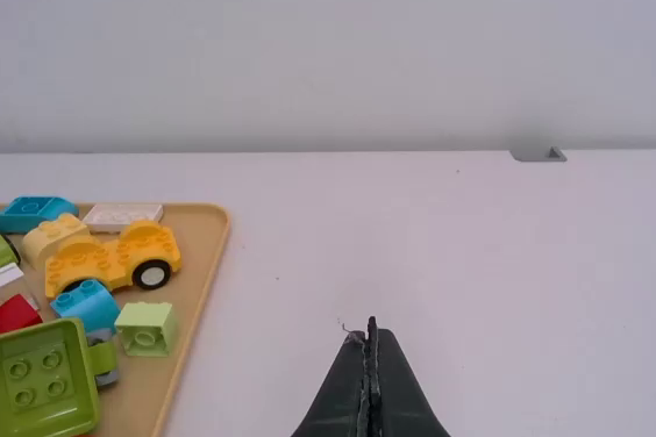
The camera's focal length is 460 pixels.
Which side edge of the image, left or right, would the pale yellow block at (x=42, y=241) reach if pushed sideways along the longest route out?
Right

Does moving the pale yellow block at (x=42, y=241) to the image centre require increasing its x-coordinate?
Yes

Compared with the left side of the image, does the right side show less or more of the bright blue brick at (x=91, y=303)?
Less

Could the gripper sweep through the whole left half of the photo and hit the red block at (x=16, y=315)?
Yes

